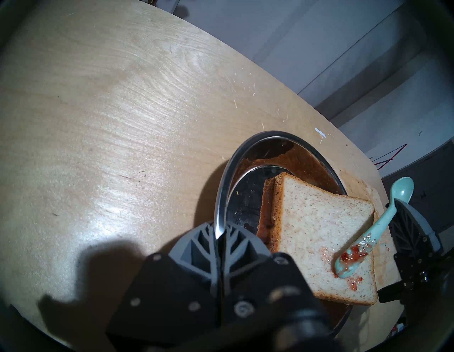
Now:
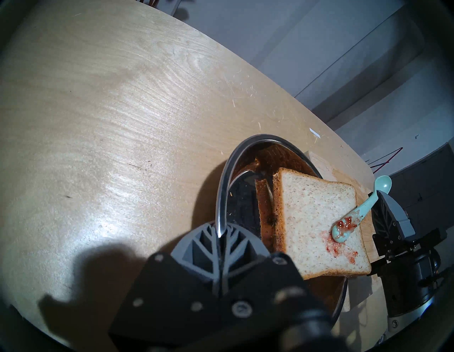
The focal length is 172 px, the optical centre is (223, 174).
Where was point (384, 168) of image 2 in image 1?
[388, 165]
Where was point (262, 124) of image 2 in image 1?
[266, 125]
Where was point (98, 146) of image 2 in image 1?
[86, 156]
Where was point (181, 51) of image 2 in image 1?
[179, 49]
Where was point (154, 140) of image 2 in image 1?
[148, 147]
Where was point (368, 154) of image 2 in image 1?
[372, 151]
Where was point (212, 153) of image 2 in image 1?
[213, 159]
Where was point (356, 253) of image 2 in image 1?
moved
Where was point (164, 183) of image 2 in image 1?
[159, 195]
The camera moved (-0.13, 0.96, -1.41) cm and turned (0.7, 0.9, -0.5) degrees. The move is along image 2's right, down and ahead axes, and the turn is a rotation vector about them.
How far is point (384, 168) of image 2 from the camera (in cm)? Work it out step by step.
In image 1: (388, 165)
Lens distortion: too large to triangulate
Estimated depth ~ 300.2 cm
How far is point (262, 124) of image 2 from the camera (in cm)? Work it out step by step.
In image 1: (266, 125)
Lens distortion: small
Corrected for the turn = (266, 125) rotated by (-0.7, -0.9, 0.5) degrees = (263, 128)
Disparity in y = 128 - 124 = 4 px, too small to triangulate
Estimated depth ~ 27.7 cm
